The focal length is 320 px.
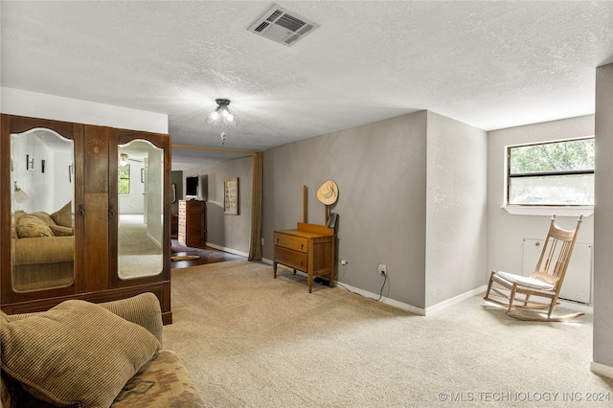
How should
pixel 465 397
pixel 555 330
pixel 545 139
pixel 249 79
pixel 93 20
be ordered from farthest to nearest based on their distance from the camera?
pixel 545 139 → pixel 555 330 → pixel 249 79 → pixel 465 397 → pixel 93 20

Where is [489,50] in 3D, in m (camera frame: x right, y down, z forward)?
(1.16, -0.97, 2.02)

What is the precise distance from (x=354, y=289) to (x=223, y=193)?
171 inches

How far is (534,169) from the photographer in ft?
13.0

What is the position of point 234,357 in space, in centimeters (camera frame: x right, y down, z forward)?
(-56, 119, 248)

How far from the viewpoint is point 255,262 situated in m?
6.00

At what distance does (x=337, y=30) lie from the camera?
1789mm

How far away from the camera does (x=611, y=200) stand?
7.29 feet

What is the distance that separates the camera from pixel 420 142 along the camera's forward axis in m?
3.44

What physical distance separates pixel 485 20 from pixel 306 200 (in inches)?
142

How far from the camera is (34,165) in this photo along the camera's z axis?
2.58m

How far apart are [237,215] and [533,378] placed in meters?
5.72

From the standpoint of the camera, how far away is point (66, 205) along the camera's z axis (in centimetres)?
271

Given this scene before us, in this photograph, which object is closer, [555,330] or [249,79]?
[249,79]

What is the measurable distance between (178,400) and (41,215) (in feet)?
7.46

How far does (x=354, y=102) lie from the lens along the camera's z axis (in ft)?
10.2

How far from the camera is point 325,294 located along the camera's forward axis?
13.4 ft

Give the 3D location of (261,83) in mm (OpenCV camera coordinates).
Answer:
(-375, -990, 2633)

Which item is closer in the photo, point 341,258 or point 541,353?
point 541,353

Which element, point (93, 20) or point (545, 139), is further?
point (545, 139)

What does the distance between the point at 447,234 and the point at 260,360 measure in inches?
98.3

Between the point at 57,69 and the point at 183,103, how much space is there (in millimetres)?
1020

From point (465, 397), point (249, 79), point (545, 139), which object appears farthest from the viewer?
point (545, 139)
